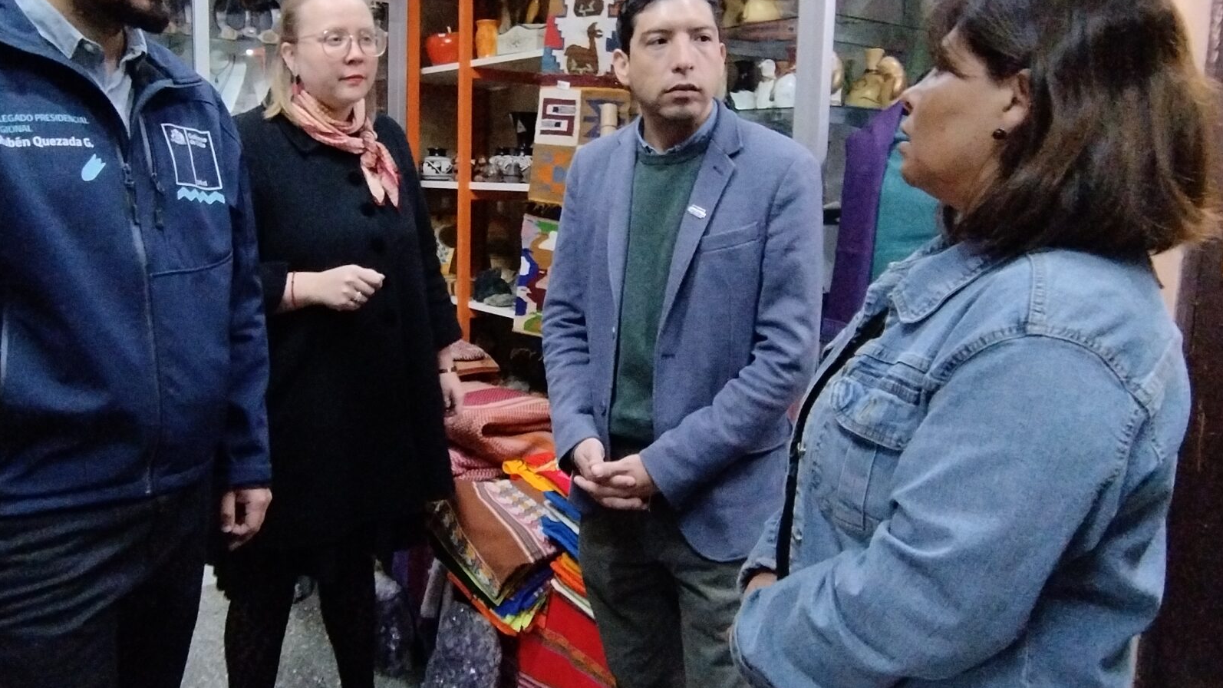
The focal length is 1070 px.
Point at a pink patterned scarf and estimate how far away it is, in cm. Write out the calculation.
Location: (349, 140)
Edge pixels: (295, 88), (400, 189)
Span in pixels = sqrt((400 - 295)**2 + (189 - 88)**2) = 146 px
Real span ~ 27.2 cm
Depth = focal length * real span / span in pixels = 1070 * 27.2 / 146 = 199.3 cm
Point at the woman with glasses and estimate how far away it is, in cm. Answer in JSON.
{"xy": [331, 382], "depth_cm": 195.3}
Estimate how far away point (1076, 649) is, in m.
1.00
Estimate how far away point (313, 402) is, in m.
1.94
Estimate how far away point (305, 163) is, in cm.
196.2
